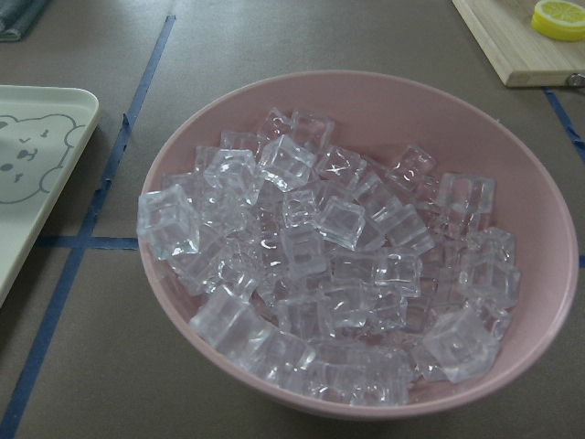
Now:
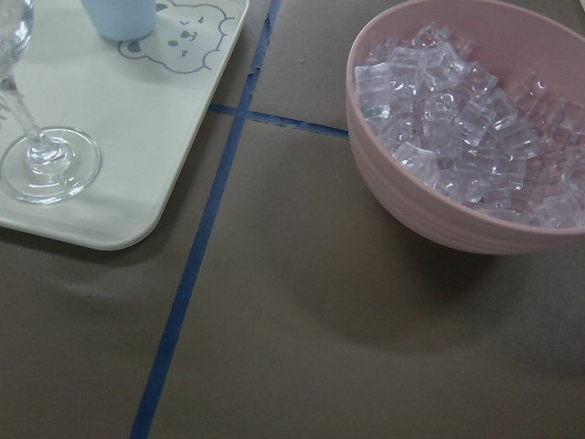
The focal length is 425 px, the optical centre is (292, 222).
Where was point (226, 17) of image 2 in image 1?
[75, 126]
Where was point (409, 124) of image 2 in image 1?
[251, 243]
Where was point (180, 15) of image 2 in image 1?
[22, 131]
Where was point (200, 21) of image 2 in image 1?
[44, 135]
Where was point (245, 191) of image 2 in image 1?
[73, 352]
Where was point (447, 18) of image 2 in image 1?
[296, 99]
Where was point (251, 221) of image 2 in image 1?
[77, 396]
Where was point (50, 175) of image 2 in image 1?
out of view
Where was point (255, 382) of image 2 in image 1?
out of view
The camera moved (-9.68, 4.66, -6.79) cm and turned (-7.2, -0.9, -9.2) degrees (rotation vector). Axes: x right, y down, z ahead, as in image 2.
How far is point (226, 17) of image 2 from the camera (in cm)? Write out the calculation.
Match in image 1: (75, 126)
Lens distortion: small
With the camera's turn undone = (75, 126) rotated by (7.2, 0.9, 9.2) degrees = (97, 34)
Shift in x = 97 - 226 = -129 px
Pixels from centre = 97 - 292 = -195 px
Depth = (focal length * move right - pixels from centre * move ahead) / shift = (425 * (-9.68) - (-195) * (-6.79)) / (-129) = (-4114 - 1324.05) / (-129) = -5438.05 / (-129) = 42.2 cm
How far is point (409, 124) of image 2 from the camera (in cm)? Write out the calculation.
Match in image 1: (251, 243)
Lens distortion: small
With the camera's turn undone = (251, 243) rotated by (7.2, 0.9, 9.2) degrees = (259, 183)
Shift in x = 259 - 409 = -150 px
Pixels from centre = 259 - 292 = -33 px
Depth = (focal length * move right - pixels from centre * move ahead) / shift = (425 * (-9.68) - (-33) * (-6.79)) / (-150) = (-4114 - 224.07) / (-150) = -4338.07 / (-150) = 28.9 cm
